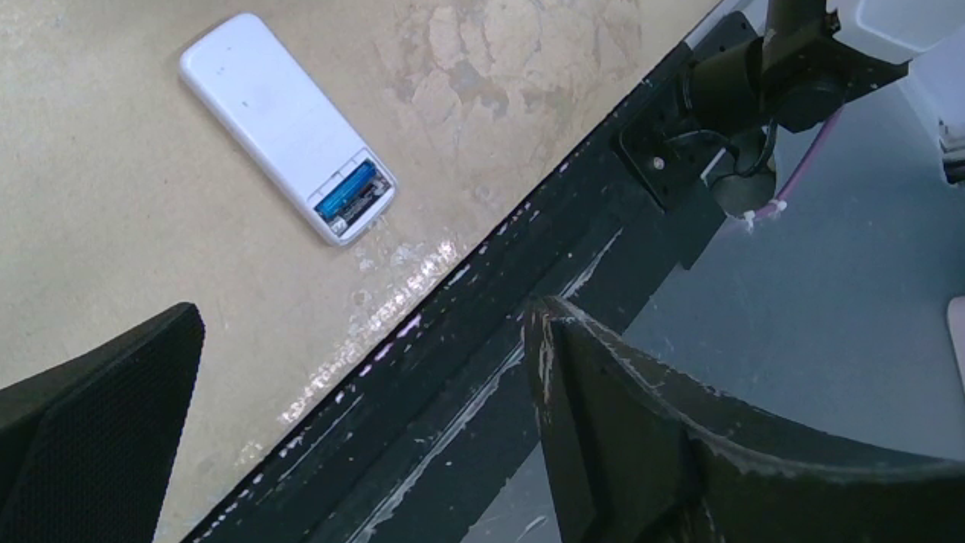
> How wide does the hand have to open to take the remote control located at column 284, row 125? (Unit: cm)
Side to side, the width of the remote control located at column 284, row 125 is about 5.3 cm.
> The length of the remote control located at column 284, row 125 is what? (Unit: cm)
The longest side of the remote control located at column 284, row 125 is approximately 13.5 cm.
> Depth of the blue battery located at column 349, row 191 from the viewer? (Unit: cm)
The blue battery located at column 349, row 191 has a depth from the camera of 37.0 cm.
